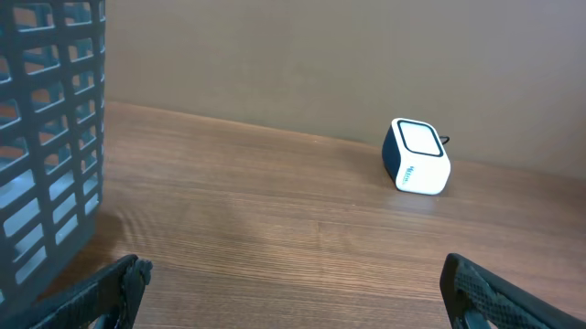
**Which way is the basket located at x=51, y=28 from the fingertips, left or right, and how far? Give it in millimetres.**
left: 139 millimetres

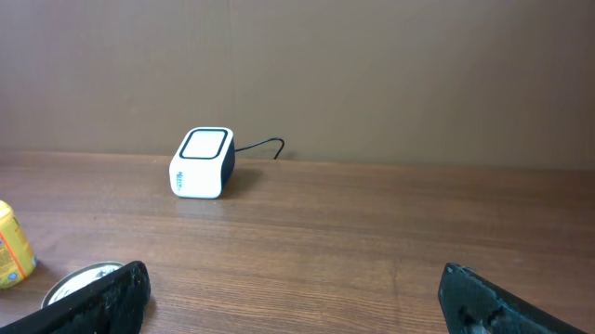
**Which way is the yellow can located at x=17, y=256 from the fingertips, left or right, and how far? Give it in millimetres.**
left: 315 millimetres

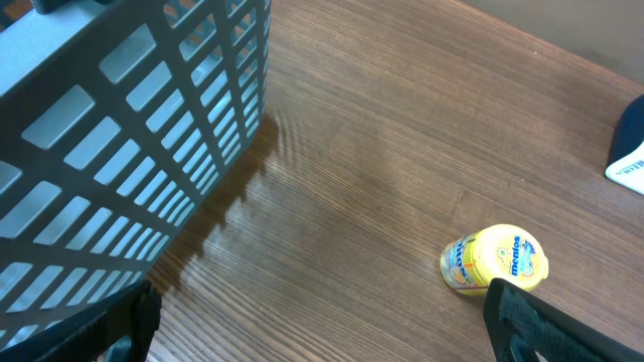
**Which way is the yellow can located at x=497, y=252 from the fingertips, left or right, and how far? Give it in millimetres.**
right: 142 millimetres

